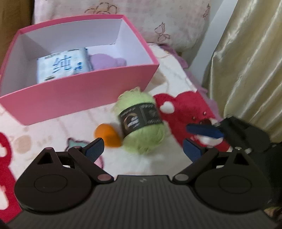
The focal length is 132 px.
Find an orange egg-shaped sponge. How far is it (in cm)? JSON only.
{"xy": [107, 134], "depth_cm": 20.9}
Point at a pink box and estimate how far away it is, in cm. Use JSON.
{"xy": [79, 98], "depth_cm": 20.4}
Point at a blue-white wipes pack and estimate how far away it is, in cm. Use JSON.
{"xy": [61, 66], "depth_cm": 21.8}
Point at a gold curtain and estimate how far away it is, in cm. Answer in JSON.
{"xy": [250, 61], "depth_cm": 43.9}
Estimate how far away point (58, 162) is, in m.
0.067
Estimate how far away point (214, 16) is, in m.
0.577
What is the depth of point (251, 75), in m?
0.459
